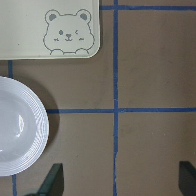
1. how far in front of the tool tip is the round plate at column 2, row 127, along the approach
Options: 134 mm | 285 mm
285 mm
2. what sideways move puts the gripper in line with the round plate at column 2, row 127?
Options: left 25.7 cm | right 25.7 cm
left 25.7 cm
